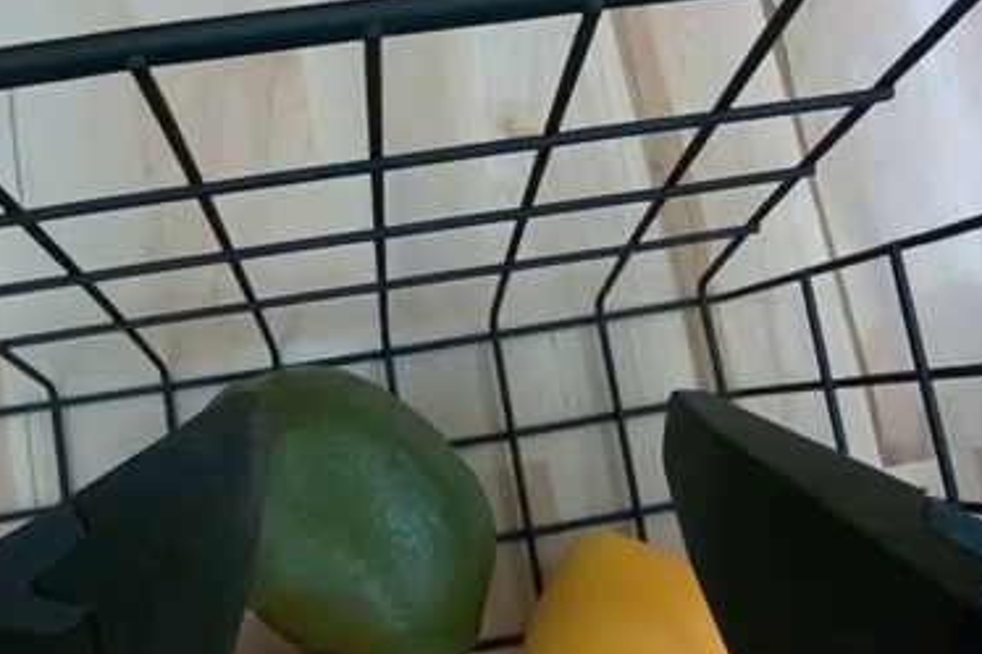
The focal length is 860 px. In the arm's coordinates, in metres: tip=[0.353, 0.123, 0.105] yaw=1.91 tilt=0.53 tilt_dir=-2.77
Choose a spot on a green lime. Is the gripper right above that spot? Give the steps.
Green lime: at (361, 521)
Going straight down, the gripper lands at: (455, 434)
Error right in the image ≈ -0.021 m
Error up in the image ≈ -0.017 m
Image right, in the arm's axes = (cos(yaw), sin(yaw)) = (cos(1.91), sin(1.91)) = (-0.333, 0.943)
Image up, in the arm's axes = (-sin(yaw), cos(yaw)) = (-0.943, -0.333)
Move = error right × image right + error up × image up = -0.021 × (-0.333, 0.943) + (-0.017) × (-0.943, -0.333) = (0.023, -0.014) m
Goal = tip + move = (0.353, 0.123) + (0.023, -0.014) = (0.376, 0.109) m
Length of the move = √(0.023² + (-0.014)²) = 0.027 m
Lined up (within 0.02 m)? 0.027 ≥ 0.02, so no
